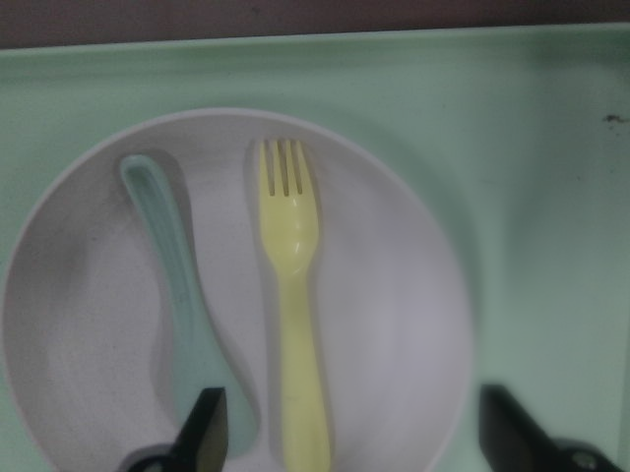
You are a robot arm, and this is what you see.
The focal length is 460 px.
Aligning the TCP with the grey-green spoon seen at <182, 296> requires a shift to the left.
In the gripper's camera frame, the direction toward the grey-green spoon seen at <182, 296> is up.
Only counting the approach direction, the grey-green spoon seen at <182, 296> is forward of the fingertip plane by 51 mm.
